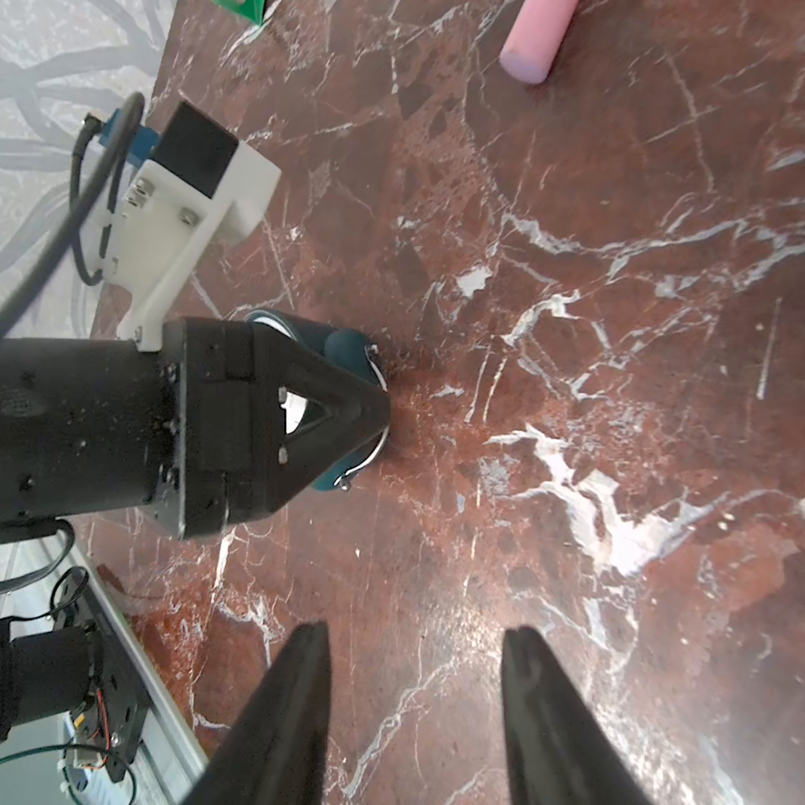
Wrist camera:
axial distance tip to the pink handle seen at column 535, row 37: 9.0 in
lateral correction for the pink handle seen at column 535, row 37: right
